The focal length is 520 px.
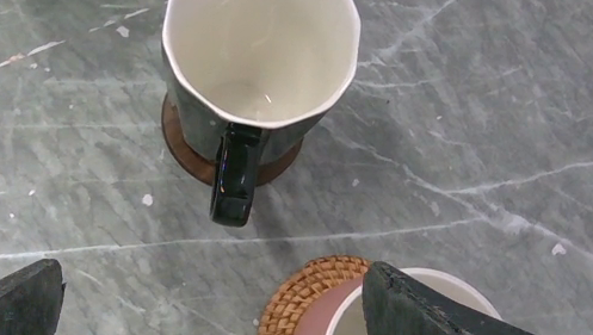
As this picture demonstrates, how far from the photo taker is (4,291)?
0.349ft

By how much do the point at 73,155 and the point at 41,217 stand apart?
1.66 inches

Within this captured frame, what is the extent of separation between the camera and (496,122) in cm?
37.1

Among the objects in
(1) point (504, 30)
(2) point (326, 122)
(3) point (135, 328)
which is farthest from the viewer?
(1) point (504, 30)

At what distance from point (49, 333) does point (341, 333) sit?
0.207 metres

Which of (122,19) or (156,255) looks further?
(122,19)

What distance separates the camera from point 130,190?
30.4 cm

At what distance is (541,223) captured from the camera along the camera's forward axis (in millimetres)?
358

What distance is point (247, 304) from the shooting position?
0.302 metres

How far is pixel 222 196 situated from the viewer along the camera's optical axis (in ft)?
0.692

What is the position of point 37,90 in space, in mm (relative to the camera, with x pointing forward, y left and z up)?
(308, 161, 49)

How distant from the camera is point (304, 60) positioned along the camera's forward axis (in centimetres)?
27.0

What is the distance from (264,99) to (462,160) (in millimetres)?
138

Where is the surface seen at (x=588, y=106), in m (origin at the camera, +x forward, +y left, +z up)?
(0.391, -0.201, 0.041)

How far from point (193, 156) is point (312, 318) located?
12.4cm

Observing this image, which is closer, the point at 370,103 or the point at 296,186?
the point at 296,186

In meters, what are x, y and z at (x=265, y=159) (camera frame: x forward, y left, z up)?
(0.264, 0.016, 0.004)

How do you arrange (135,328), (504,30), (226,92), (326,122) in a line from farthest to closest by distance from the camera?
(504,30) → (326,122) → (226,92) → (135,328)

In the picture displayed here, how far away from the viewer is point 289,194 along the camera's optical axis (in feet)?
1.069

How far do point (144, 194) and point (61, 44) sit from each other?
112 mm

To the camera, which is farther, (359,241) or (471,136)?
(471,136)

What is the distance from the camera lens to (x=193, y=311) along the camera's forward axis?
294 mm
